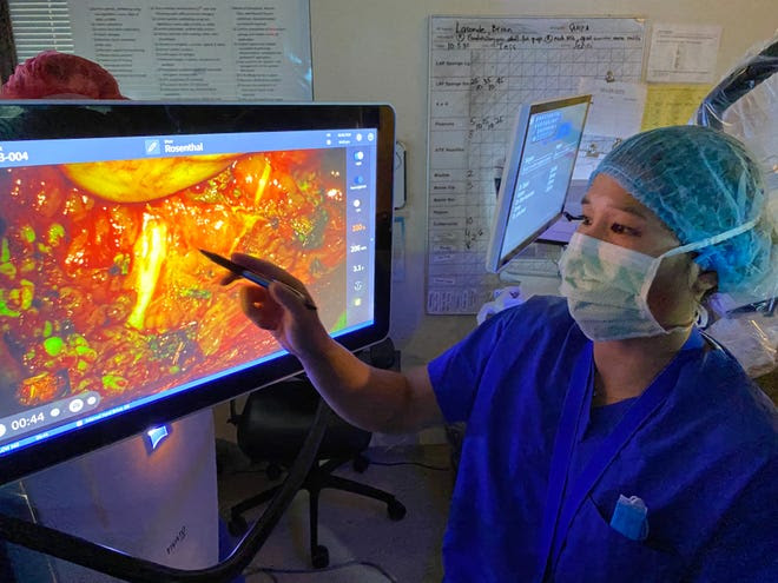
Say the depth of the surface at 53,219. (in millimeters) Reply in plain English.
The surface at 53,219 sits 856mm from the camera.
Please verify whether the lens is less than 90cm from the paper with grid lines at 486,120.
nope
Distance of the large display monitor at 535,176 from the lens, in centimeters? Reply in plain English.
The distance between the lens and the large display monitor at 535,176 is 162.2cm.
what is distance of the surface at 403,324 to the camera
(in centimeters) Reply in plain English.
In camera coordinates, the surface at 403,324 has a depth of 230.6cm.
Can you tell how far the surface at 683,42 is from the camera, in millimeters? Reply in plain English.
Looking through the camera, the surface at 683,42 is about 2058mm away.
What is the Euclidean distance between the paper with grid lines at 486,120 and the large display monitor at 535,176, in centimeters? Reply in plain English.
The segment joining the paper with grid lines at 486,120 and the large display monitor at 535,176 has a length of 52.8cm.
